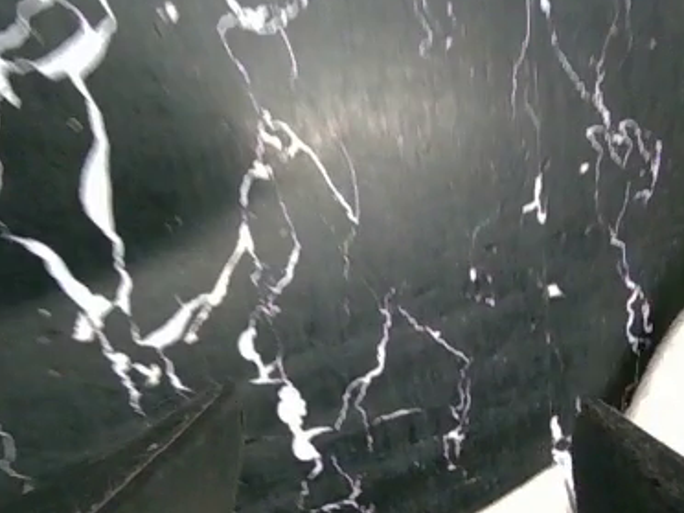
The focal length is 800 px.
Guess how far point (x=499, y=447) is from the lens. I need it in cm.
28.4 cm

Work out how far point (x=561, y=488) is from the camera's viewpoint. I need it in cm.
29.7 cm

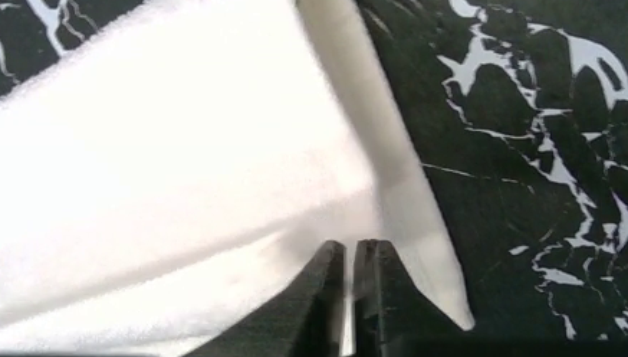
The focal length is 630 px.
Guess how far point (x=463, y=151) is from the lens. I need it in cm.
20.1 cm

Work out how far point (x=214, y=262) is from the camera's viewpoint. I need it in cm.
25.7 cm

